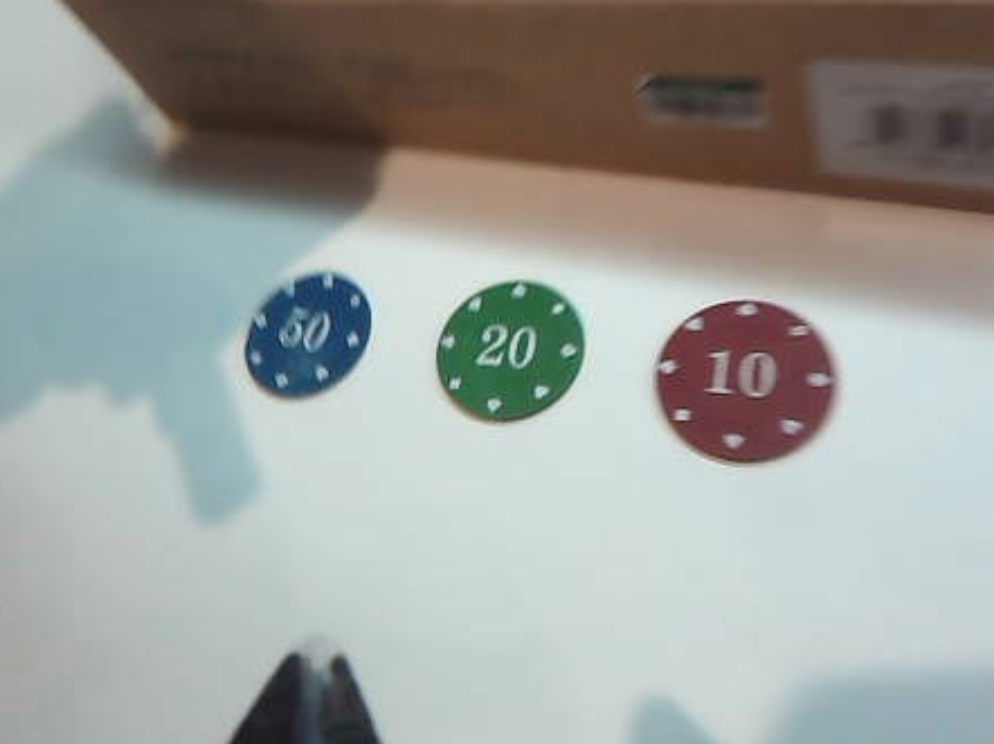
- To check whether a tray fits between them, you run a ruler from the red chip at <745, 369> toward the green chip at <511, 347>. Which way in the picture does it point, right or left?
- Left.
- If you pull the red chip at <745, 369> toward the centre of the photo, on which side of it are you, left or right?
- Left.
